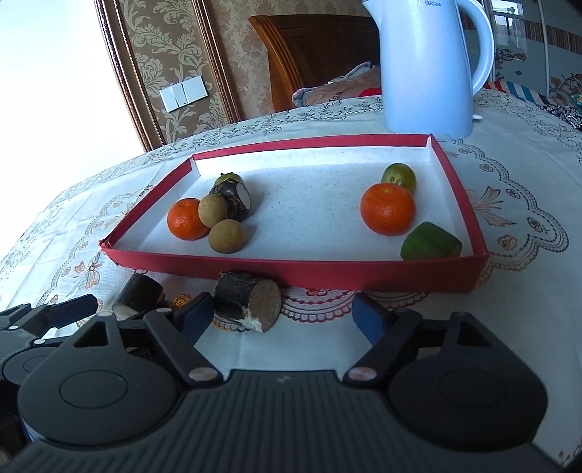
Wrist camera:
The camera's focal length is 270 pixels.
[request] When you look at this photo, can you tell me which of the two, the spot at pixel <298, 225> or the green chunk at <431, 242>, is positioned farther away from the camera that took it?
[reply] the spot at pixel <298, 225>
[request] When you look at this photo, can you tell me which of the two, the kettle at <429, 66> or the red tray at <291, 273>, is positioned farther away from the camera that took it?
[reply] the kettle
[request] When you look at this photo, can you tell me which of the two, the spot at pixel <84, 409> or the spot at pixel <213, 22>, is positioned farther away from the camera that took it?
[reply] the spot at pixel <213, 22>
